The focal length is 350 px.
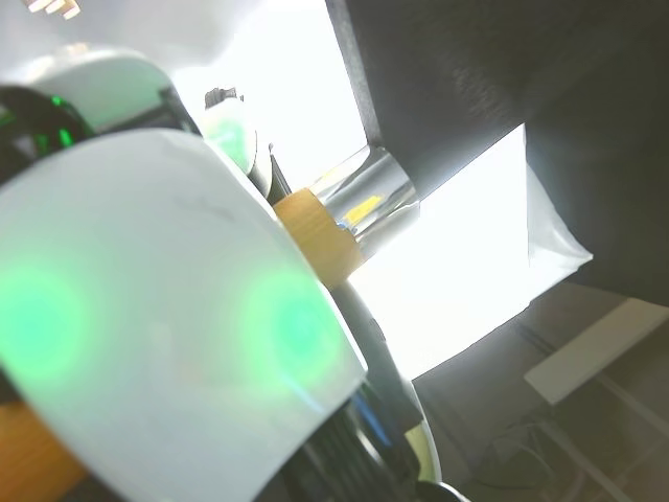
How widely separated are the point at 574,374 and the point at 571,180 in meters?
1.804

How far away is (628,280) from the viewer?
2.436 ft

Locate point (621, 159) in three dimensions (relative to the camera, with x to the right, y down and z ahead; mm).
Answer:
(408, -183, 502)

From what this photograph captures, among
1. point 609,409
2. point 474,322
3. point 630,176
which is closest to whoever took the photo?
point 630,176

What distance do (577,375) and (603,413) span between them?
0.839 ft

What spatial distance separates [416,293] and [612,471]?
200.0 centimetres

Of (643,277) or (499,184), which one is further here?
(643,277)

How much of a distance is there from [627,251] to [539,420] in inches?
67.73

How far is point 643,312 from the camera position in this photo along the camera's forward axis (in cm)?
190.6

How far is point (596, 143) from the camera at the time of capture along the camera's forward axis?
0.490 m

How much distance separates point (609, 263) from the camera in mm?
695

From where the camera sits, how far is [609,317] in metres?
1.963

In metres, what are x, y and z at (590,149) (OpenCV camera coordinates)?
(0.359, -0.197, 0.501)

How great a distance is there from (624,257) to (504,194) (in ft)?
1.140

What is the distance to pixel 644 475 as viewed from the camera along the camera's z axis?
1718 millimetres

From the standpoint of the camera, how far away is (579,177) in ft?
1.792

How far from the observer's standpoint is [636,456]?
5.790 feet

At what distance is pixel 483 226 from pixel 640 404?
2021mm

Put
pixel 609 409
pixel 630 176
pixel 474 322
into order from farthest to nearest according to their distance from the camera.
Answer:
pixel 609 409 > pixel 474 322 > pixel 630 176

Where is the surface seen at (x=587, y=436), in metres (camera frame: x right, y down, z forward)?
(1.354, 0.874, 1.899)

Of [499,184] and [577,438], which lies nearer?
[499,184]

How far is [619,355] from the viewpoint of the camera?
6.162 ft
